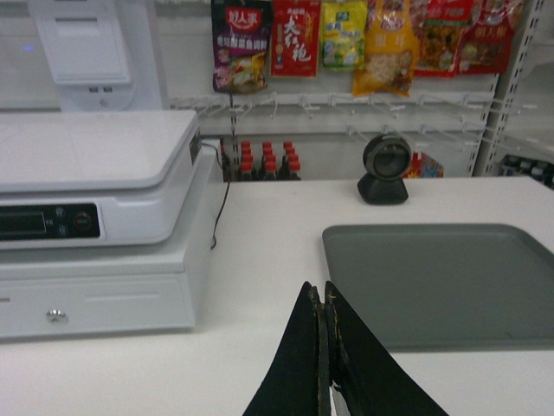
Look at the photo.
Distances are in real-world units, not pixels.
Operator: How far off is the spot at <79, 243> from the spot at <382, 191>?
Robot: 53.5 cm
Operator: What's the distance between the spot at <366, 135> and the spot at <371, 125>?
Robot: Somewhere around 4.1 cm.
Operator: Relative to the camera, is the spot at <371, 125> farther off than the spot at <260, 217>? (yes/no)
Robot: Yes
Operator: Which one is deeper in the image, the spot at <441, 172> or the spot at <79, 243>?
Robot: It's the spot at <441, 172>.
